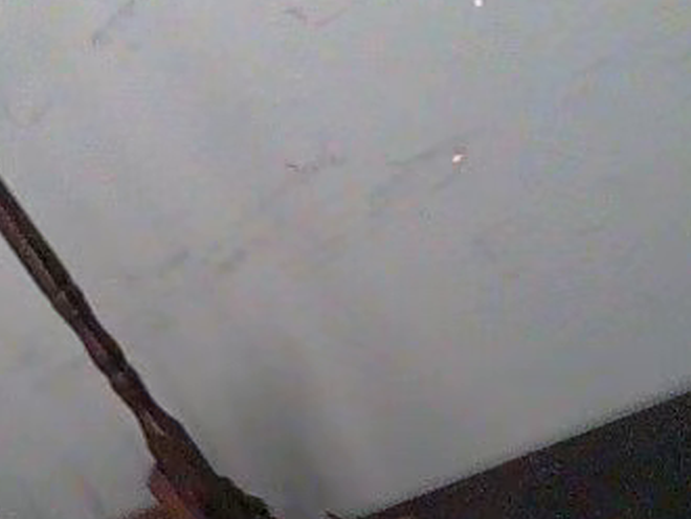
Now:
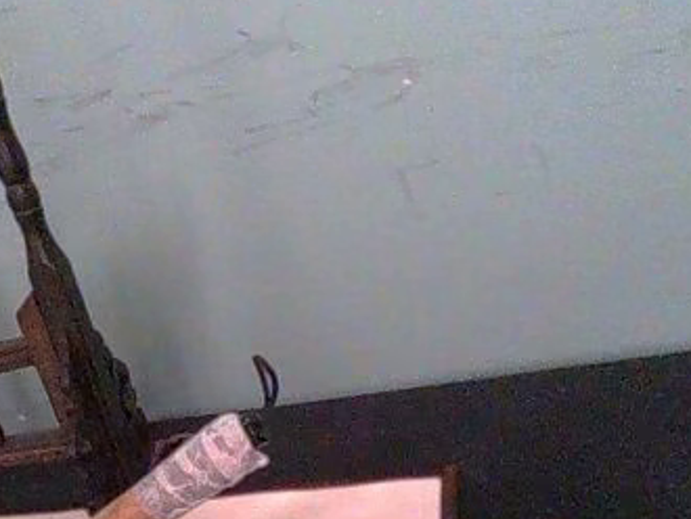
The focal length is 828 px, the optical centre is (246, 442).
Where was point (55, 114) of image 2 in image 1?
[145, 286]
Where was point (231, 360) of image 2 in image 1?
[366, 460]
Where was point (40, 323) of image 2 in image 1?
[169, 488]
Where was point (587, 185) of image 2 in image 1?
[675, 197]
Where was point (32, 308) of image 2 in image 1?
[159, 477]
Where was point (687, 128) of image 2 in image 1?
out of view
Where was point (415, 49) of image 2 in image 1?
[455, 127]
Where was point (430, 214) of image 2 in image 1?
[520, 272]
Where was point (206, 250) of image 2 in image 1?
[313, 366]
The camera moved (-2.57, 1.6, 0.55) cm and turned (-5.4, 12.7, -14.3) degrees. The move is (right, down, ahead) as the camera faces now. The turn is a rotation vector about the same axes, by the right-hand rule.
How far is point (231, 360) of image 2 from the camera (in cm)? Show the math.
In image 1: (366, 460)
Lens distortion: small
Corrected for the turn = (366, 460) rotated by (5.4, -12.7, 14.3) degrees = (185, 389)
Shift in x = 185 - 231 = -46 px
Pixels from centre = 185 - 246 = -61 px
Depth = (focal length * move right - pixels from centre * move ahead) / shift = (828 * (-2.57) - (-61) * 0.55) / (-46) = (-2127.96 - (-33.55)) / (-46) = -2094.41 / (-46) = 45.5 cm
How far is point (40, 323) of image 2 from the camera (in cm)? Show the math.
In image 1: (169, 488)
Lens distortion: small
Corrected for the turn = (169, 488) rotated by (5.4, -12.7, 14.3) degrees = (-21, 366)
Shift in x = -21 - 40 = -61 px
Pixels from centre = -21 - 246 = -267 px
Depth = (focal length * move right - pixels from centre * move ahead) / shift = (828 * (-2.57) - (-267) * 0.55) / (-61) = (-2127.96 - (-146.85)) / (-61) = -1981.11 / (-61) = 32.5 cm
